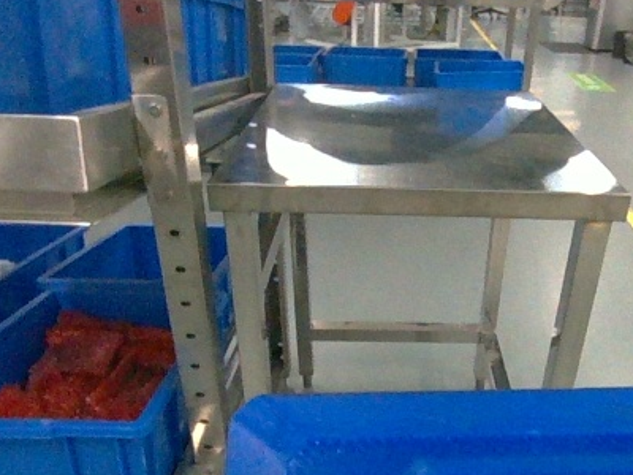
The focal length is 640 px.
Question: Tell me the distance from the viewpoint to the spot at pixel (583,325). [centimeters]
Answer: About 89.2 centimeters

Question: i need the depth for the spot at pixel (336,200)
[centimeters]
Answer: About 84.6 centimeters

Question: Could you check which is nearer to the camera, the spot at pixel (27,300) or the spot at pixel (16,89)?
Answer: The spot at pixel (16,89)

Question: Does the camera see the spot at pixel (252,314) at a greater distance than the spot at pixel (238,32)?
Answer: No

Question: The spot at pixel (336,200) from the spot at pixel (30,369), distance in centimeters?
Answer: About 68.4 centimeters

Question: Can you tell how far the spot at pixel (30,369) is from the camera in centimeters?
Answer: About 117.1 centimeters

